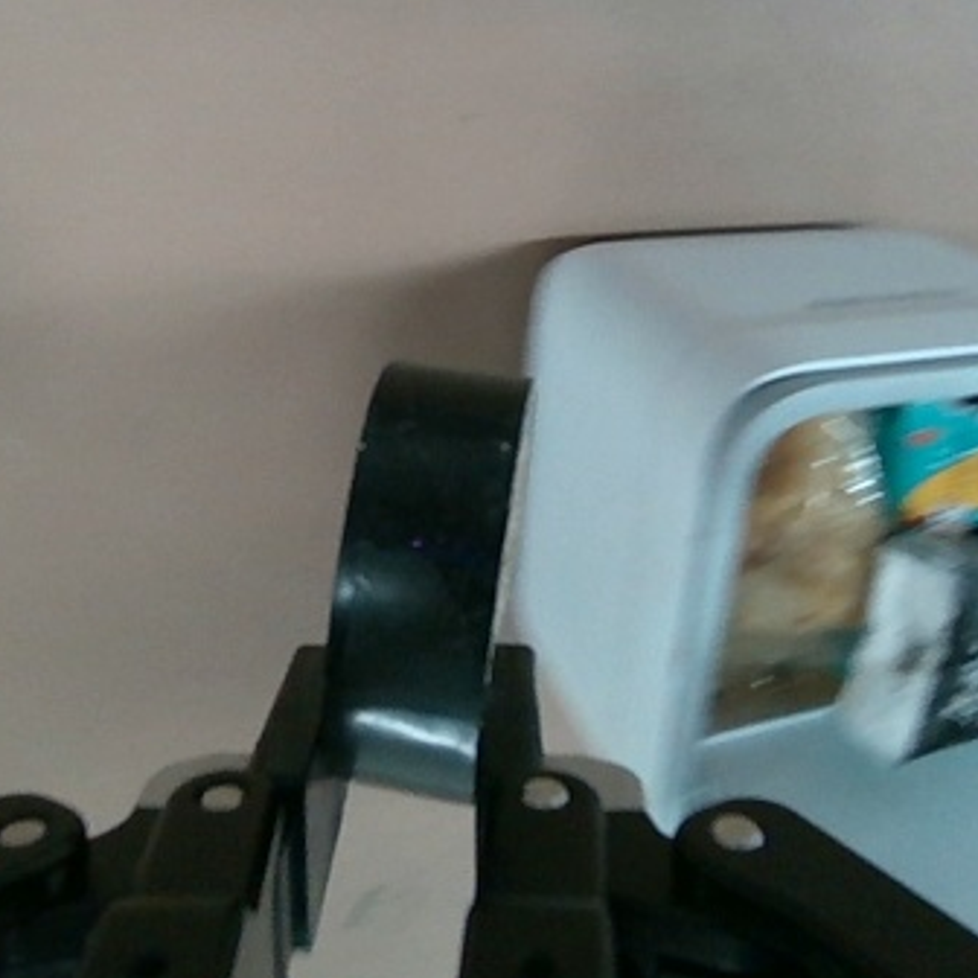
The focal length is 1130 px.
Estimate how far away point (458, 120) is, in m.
0.320
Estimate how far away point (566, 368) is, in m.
0.314
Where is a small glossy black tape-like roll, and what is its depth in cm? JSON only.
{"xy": [443, 432], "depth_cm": 13.6}
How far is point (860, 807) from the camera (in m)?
0.300
